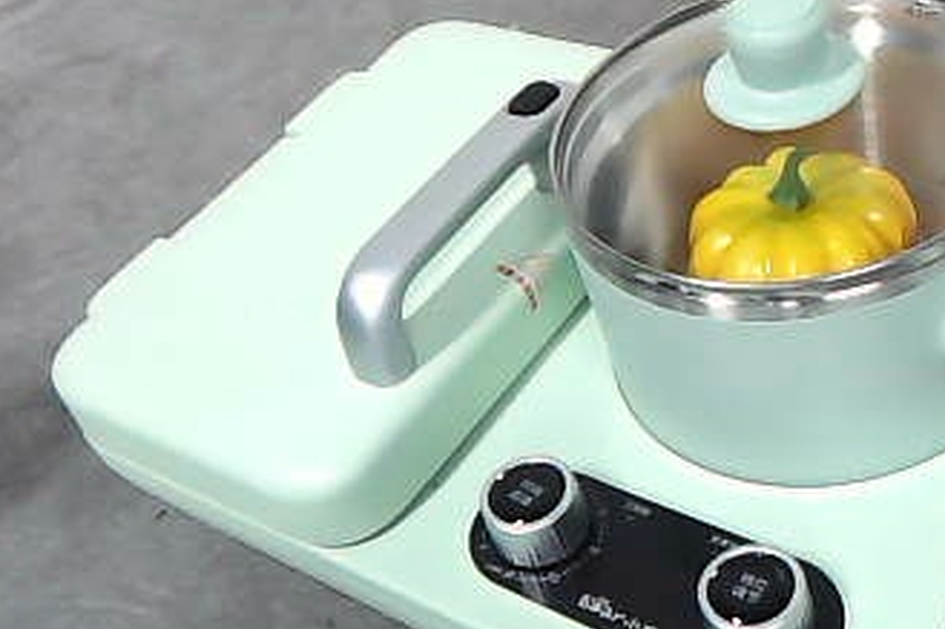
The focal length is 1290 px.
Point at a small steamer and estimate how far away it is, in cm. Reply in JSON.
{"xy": [828, 360], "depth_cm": 38.0}
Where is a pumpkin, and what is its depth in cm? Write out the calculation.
Location: (805, 219)
Endpoints: (690, 221), (914, 203)
Size in the image = sqrt((914 - 690)^2 + (221 - 203)^2) = 225 px
Actual size: about 7.7 cm
Distance from the camera = focal length * actual size / size in the image = 1290 * 7.7 / 225 = 44.1 cm
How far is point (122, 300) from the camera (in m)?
0.511
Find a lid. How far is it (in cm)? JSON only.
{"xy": [799, 101], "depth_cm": 39.1}
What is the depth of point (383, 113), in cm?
56.0
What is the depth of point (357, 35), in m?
0.788
